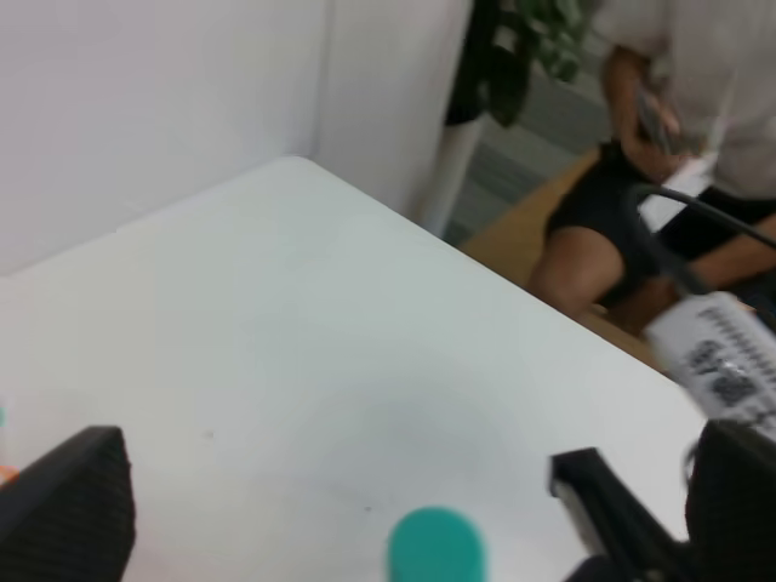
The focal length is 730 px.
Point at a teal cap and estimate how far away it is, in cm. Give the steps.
Position in the image: (438, 548)
Opposite edges: (388, 544), (483, 544)
Span in the image = 483 - 388 = 95 px
Actual span ≈ 1.9 cm
Depth = focal length · actual span / span in the image = 730 · 1.9 / 95 = 14.6 cm
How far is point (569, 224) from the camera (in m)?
1.065
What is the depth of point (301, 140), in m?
0.810
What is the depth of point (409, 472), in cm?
52.4
